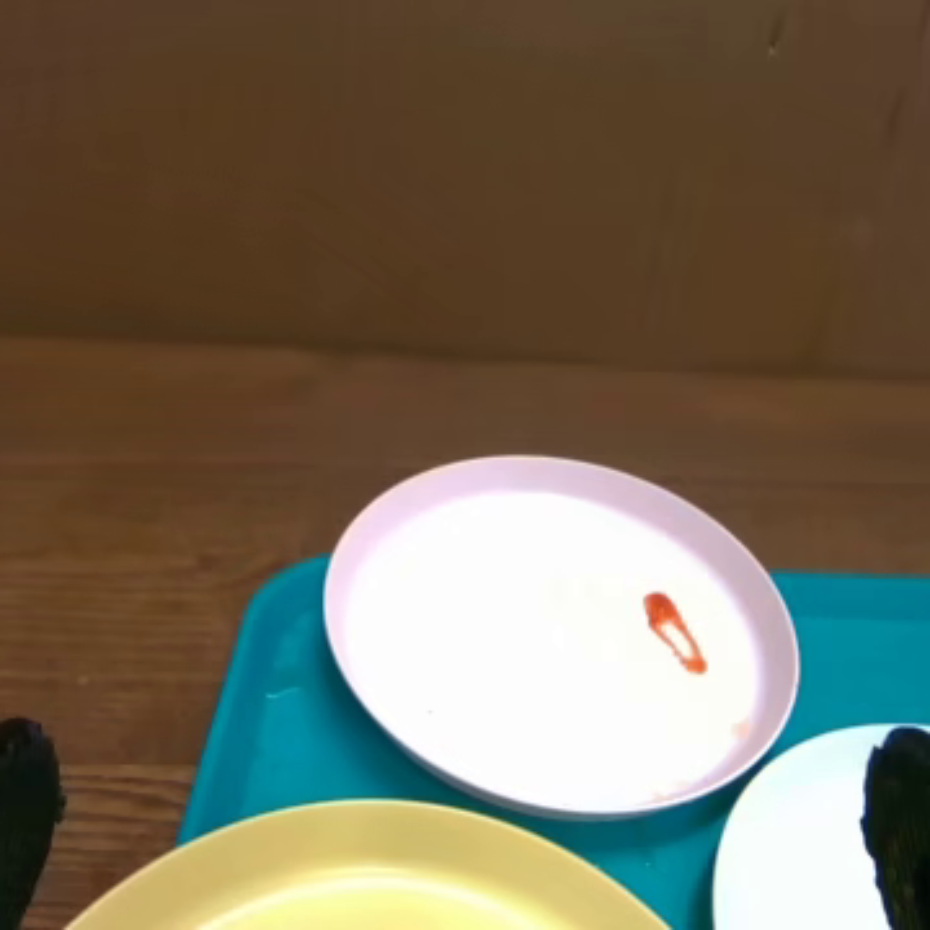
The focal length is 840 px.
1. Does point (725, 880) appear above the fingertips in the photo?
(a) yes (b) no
b
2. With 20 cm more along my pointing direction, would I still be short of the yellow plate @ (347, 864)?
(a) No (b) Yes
a
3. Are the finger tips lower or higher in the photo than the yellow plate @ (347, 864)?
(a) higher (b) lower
a
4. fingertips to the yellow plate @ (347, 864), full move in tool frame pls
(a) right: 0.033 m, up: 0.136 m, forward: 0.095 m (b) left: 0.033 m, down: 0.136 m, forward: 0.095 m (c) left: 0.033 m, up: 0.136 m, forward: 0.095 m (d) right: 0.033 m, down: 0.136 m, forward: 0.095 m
b
